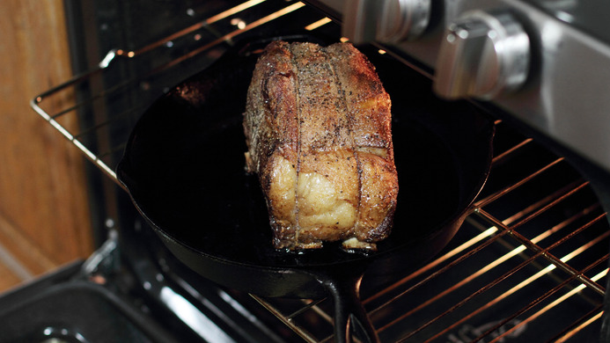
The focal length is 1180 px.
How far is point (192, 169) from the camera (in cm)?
100.8
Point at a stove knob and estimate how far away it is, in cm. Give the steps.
Location: (481, 56)
Edges: (434, 86), (524, 31)
Size in pixels = √((524 - 434)² + (86 - 31)²) = 105 px
True size ≈ 5.9 cm
Distance = focal length × true size / size in pixels = 1180 × 5.9 / 105 = 66.3 cm
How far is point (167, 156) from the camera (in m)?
1.019
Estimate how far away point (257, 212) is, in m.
0.963
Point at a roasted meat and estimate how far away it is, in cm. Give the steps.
Location: (320, 145)
Edges: (299, 43), (343, 245)
Size in pixels = √((343 - 299)² + (245 - 43)²) = 207 px
True size ≈ 16.1 cm
Distance = focal length × true size / size in pixels = 1180 × 16.1 / 207 = 91.8 cm
